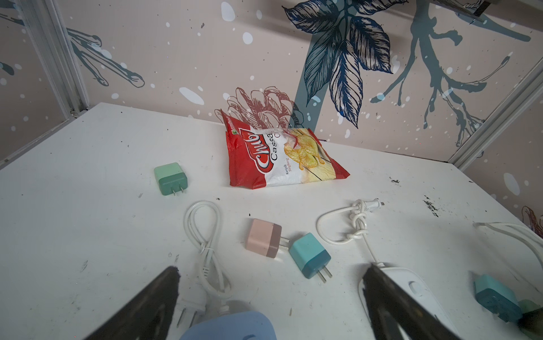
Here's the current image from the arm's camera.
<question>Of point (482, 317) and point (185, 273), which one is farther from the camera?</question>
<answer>point (482, 317)</answer>
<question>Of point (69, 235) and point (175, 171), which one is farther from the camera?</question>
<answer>point (175, 171)</answer>
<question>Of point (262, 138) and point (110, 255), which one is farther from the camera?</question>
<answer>point (262, 138)</answer>
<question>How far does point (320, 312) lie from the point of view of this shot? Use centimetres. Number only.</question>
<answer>24.2</answer>
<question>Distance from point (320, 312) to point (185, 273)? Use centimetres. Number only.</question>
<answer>17.8</answer>
